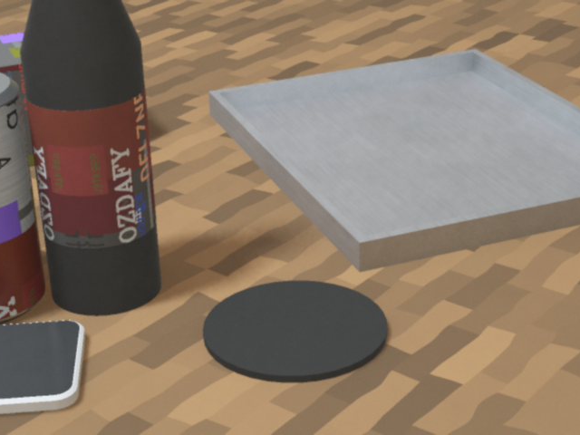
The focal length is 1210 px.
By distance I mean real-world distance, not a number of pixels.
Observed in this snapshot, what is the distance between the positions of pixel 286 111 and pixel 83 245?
304 mm

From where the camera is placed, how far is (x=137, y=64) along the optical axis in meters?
0.598

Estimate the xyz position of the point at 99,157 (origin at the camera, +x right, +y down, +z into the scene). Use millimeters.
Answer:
(-94, -30, 598)

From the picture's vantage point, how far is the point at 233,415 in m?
0.552

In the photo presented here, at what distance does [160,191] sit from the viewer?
77.6 cm

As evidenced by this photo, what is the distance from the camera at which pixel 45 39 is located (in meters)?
0.577

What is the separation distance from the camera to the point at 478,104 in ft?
2.923

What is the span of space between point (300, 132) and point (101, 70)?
0.289 metres

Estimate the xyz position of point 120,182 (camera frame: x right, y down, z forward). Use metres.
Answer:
(-0.085, -0.018, 0.608)

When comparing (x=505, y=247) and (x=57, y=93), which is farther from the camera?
(x=505, y=247)

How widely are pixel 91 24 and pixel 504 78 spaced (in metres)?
0.423

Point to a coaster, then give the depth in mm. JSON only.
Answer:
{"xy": [294, 331], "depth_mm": 609}

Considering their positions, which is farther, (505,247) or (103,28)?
(505,247)

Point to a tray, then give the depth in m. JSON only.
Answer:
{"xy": [434, 156], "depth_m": 0.807}

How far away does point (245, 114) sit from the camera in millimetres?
887

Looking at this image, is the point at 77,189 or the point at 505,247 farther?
the point at 505,247

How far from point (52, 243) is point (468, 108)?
1.222ft

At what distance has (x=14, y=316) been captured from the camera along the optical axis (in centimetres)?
63.0

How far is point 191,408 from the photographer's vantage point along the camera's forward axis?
55.8cm
